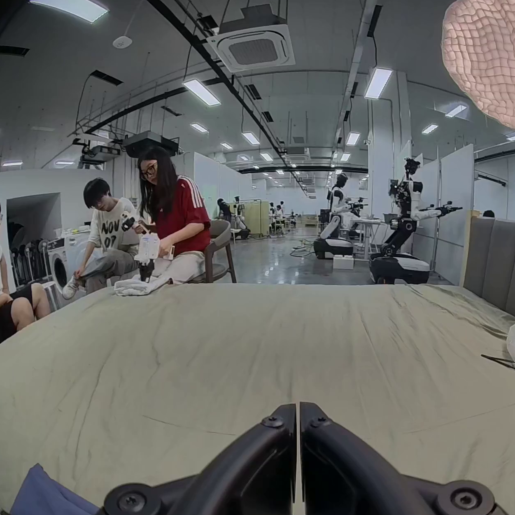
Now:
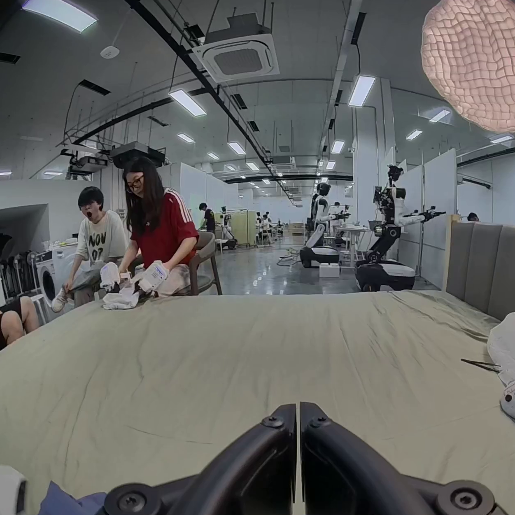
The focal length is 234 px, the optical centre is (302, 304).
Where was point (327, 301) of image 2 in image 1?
[346, 292]
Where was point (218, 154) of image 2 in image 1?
[232, 144]
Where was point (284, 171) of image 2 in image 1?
[298, 162]
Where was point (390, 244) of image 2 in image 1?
[405, 238]
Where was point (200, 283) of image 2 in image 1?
[215, 270]
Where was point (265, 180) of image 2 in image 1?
[279, 171]
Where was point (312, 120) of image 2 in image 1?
[327, 111]
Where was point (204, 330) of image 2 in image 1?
[222, 318]
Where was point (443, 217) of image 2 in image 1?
[459, 213]
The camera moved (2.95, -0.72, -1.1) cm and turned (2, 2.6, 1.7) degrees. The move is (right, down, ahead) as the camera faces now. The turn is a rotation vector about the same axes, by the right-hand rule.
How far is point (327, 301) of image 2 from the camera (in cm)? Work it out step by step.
Same point in image 1: (346, 292)
Lens distortion: small
With the camera's turn undone = (346, 292) rotated by (-2, -2.6, -1.7) degrees = (335, 299)
Parallax in x = 335 − 327 = 8 px, too small to triangulate
Depth by eye ≈ 91.5 cm
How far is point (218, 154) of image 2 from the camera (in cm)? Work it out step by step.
Same point in image 1: (232, 144)
Lens distortion: too large to triangulate
Depth by eye ≈ 634.5 cm
